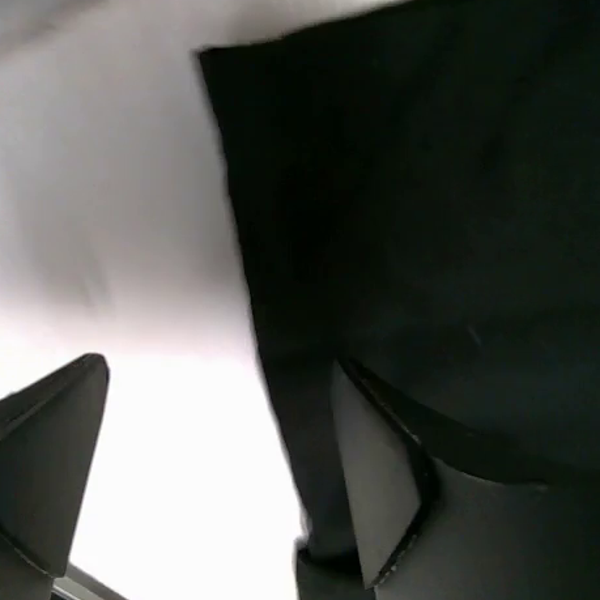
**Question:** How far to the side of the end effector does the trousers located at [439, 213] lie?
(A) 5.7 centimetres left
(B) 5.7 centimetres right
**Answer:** B

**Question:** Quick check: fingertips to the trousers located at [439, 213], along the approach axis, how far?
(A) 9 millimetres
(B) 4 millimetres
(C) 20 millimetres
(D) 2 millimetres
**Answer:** C

